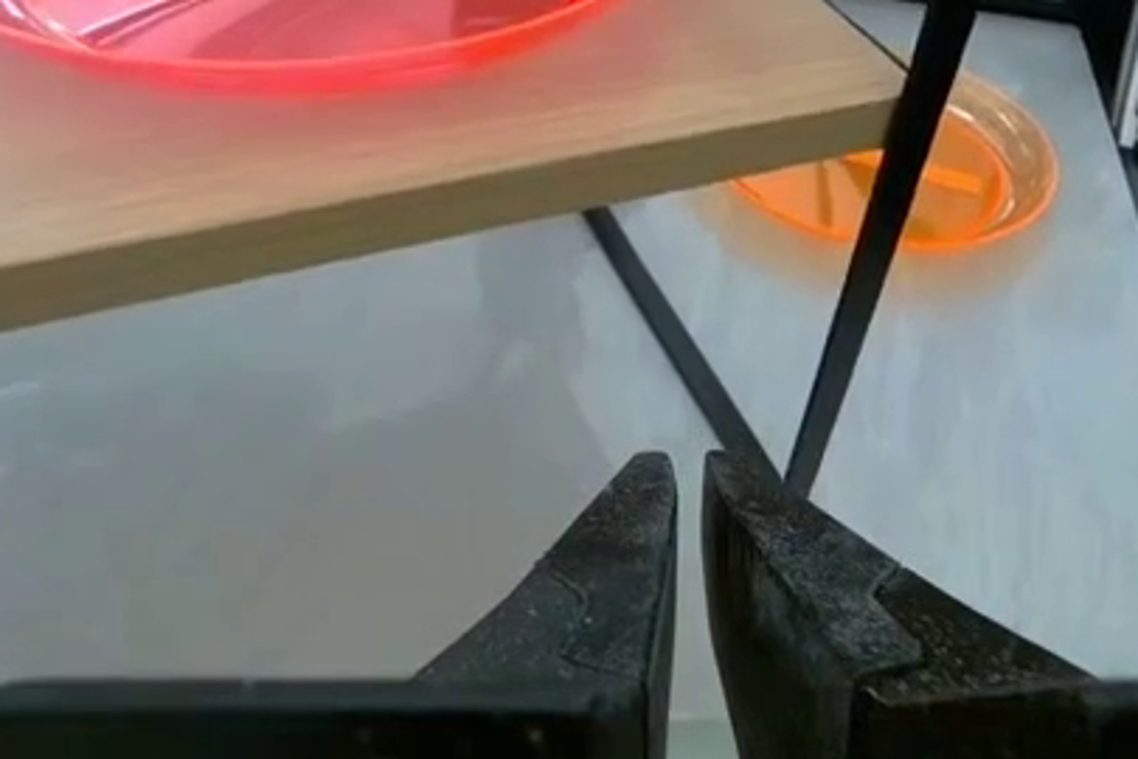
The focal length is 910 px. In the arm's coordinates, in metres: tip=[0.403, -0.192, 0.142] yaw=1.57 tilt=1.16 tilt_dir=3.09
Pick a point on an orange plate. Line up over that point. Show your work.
Orange plate: at (990, 167)
Going straight down, the gripper lands: below the picture
Gap right in the picture ≈ 0.174 m
Gap up in the picture ≈ 0.284 m
Picture right, in the arm's axes = (cos(yaw), sin(yaw)) = (cos(1.57), sin(1.57)) = (0.001, 1.000)
Picture up, in the arm's axes = (-sin(yaw), cos(yaw)) = (-1.000, 0.001)
Move = gap right * picture right + gap up * picture up = 0.174 * (0.001, 1.000) + 0.284 * (-1.000, 0.001) = (-0.284, 0.174) m
Goal = tip + move = (0.403, -0.192) + (-0.284, 0.174) = (0.119, -0.018) m
Distance to move = sqrt((-0.284)^2 + 0.174^2) = 0.333 m
Already lined up (within 0.02 m)? 0.333 >= 0.02, so no
